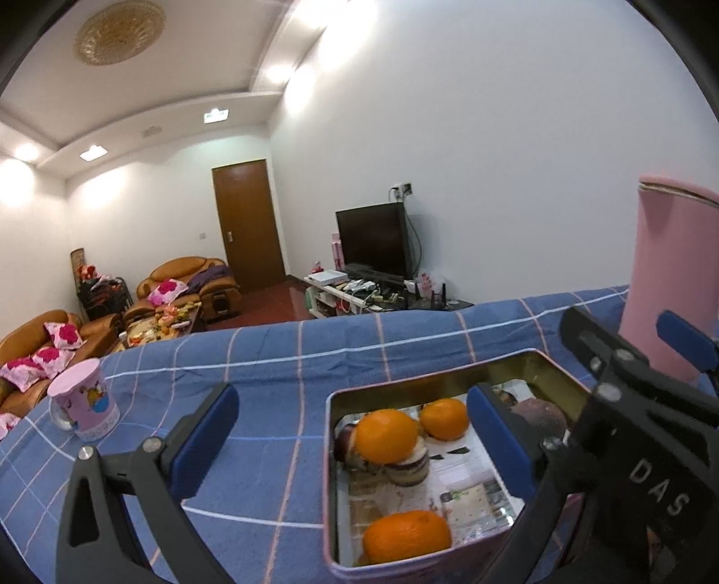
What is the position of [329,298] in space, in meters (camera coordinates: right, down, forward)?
(-0.167, -0.072, 2.121)

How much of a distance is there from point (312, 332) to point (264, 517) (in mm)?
201

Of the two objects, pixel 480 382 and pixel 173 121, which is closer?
pixel 480 382

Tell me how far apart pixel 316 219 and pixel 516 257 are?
225.0cm

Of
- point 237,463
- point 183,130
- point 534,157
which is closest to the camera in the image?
point 237,463

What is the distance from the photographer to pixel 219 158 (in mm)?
3489

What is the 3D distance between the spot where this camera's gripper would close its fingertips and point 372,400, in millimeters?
107

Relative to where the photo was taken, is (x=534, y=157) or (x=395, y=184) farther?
(x=395, y=184)

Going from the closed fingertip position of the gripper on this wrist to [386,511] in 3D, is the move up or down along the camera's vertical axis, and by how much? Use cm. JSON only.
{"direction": "down", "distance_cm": 10.3}

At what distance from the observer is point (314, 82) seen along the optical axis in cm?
204.5

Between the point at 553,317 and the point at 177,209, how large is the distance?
4.451m

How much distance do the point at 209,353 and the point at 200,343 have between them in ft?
0.087

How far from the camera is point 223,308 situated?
9.866 feet

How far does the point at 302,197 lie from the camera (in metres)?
3.069

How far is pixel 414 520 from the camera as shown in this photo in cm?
10.6

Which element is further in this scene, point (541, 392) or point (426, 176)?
point (426, 176)

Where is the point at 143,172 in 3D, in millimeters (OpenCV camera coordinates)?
(-3175, -2062, 2920)

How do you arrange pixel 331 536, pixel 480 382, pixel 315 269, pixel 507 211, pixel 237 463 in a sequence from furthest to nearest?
pixel 315 269 → pixel 507 211 → pixel 480 382 → pixel 237 463 → pixel 331 536

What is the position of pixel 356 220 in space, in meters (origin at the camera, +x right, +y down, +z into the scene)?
(0.036, -0.596, 1.833)

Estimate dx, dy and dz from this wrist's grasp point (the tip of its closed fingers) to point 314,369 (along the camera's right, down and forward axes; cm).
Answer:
(-3.8, 3.0, 14.8)

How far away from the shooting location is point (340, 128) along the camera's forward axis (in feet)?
6.335

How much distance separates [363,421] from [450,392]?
4.22 inches

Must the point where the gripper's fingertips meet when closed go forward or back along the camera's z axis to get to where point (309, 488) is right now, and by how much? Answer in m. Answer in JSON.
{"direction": "forward", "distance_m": 0.045}

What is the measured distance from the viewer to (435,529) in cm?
10.0

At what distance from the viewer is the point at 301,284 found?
13.126 ft

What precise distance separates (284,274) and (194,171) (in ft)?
7.466

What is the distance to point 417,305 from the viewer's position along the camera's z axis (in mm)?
1317
